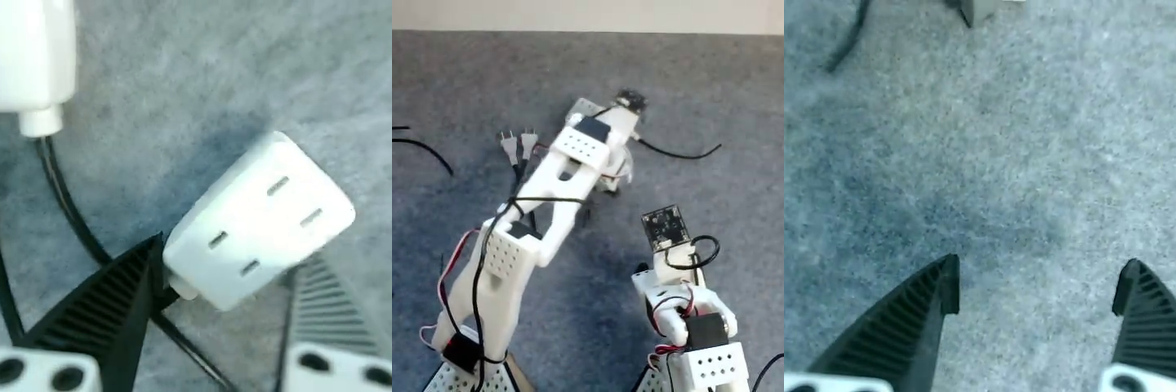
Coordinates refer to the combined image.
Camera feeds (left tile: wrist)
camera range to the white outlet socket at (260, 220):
9.7 cm.
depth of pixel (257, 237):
9.9 cm.
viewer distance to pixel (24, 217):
12.1 cm.
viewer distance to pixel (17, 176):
11.6 cm.
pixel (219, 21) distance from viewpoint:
9.1 cm.
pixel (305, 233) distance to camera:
9.8 cm.
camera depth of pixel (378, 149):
9.8 cm.
